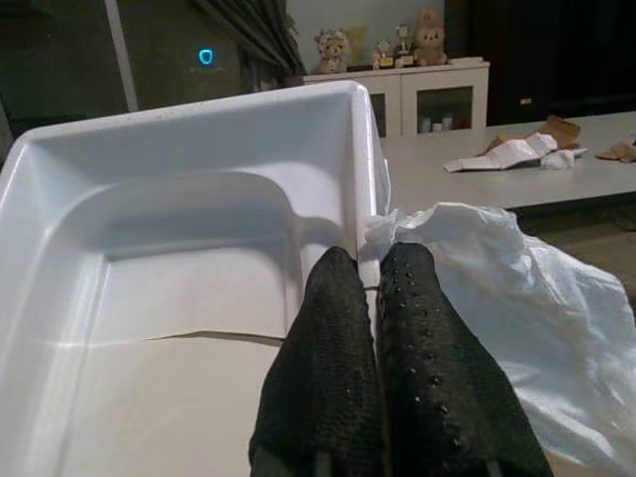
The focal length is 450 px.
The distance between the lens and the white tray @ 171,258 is 13.8cm.
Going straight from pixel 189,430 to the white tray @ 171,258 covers 5.1cm.
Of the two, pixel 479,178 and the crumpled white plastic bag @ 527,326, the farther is pixel 479,178.
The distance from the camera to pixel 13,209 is 12.0cm.
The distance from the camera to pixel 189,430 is 10.9cm.
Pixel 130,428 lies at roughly 11.3cm from the camera.
